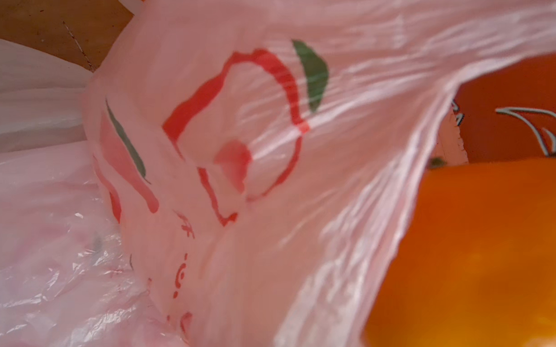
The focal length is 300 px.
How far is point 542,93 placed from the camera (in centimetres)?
57.8

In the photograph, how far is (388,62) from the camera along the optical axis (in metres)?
0.060

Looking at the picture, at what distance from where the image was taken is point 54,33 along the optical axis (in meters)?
0.313

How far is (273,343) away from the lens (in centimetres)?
7.6

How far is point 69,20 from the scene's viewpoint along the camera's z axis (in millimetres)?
323

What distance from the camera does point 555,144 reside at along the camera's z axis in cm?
58.6
